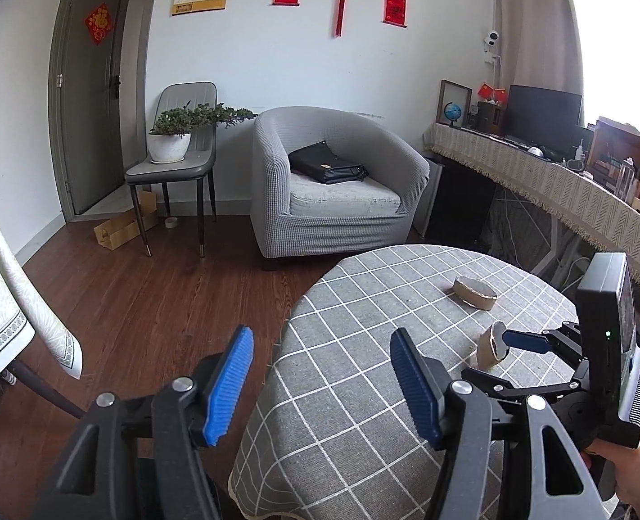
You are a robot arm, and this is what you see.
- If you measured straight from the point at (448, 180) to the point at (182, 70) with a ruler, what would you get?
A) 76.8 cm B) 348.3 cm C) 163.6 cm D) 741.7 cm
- C
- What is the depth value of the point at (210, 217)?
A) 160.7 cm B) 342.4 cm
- A
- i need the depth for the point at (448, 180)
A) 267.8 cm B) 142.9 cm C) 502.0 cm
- B
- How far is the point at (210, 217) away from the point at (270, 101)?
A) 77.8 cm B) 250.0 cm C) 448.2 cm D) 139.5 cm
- A
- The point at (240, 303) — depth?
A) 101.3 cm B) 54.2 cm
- A
